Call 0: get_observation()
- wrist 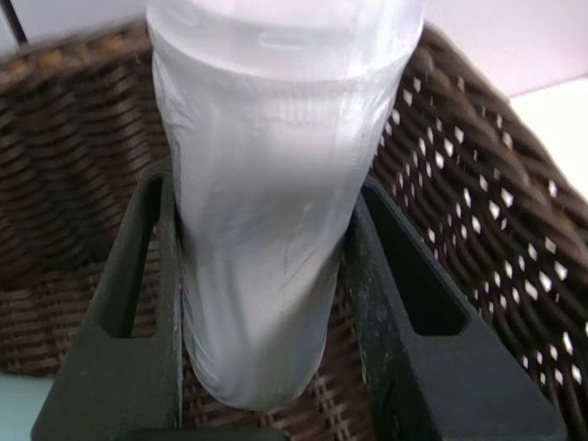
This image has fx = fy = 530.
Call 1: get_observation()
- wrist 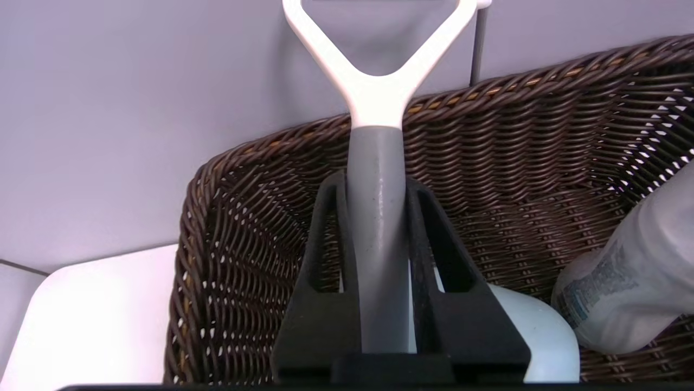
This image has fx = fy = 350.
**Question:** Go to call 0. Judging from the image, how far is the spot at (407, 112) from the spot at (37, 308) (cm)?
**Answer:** 16.7

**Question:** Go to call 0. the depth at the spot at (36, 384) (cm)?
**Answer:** 14.0

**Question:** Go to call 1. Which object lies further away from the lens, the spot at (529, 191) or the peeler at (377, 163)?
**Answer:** spot at (529, 191)

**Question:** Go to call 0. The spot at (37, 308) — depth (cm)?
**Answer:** 21.2

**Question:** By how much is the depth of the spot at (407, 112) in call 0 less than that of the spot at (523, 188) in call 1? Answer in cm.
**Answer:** 6.8

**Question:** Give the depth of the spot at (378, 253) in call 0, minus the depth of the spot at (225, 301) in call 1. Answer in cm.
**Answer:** -5.4

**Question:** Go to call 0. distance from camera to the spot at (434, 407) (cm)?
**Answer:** 9.2

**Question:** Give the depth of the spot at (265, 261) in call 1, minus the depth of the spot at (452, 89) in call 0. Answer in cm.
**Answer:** 6.5

